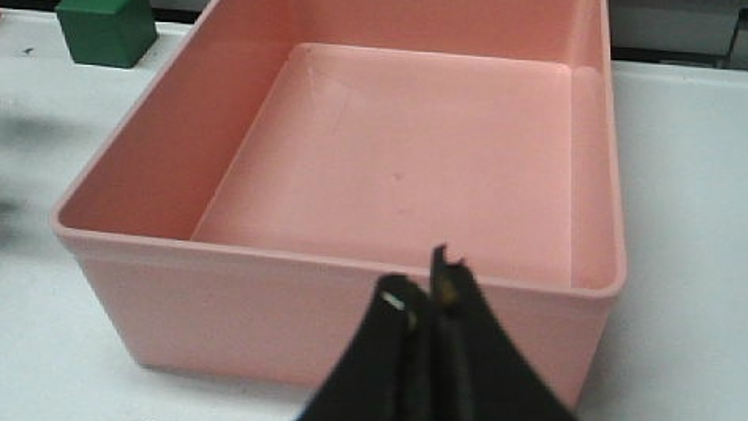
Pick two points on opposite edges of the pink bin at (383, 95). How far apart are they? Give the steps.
Real span ≈ 23.7 cm
Edge pixels: (110, 137), (617, 173)
Apparent span = √((617 − 110)² + (173 − 137)²) = 508 px
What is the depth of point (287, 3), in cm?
58.7
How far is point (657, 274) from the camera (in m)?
0.436
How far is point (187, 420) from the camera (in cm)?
36.9
